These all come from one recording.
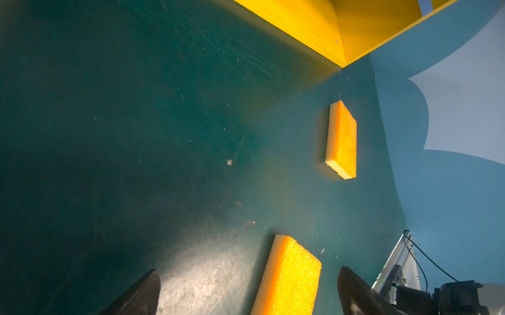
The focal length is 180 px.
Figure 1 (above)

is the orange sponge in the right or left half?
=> right
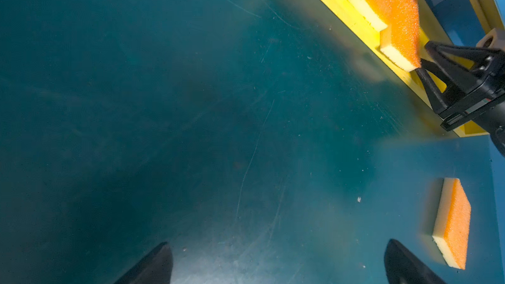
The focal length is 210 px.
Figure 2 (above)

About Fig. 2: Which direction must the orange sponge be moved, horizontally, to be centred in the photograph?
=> left
